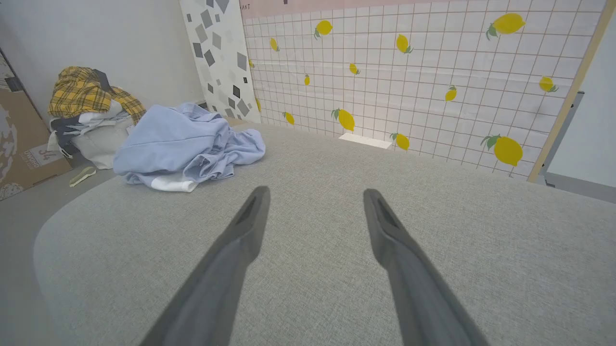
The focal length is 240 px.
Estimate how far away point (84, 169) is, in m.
1.27
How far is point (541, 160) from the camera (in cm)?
70.1
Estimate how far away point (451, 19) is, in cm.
68.1
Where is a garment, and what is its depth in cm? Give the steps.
Location: (183, 140)
Edges: (120, 147), (265, 147)
Apparent size = 265 - 120 = 145 px
Physical size ≈ 23.0 cm
Distance = focal length · physical size / apparent size = 240 · 23.0 / 145 = 38.1 cm
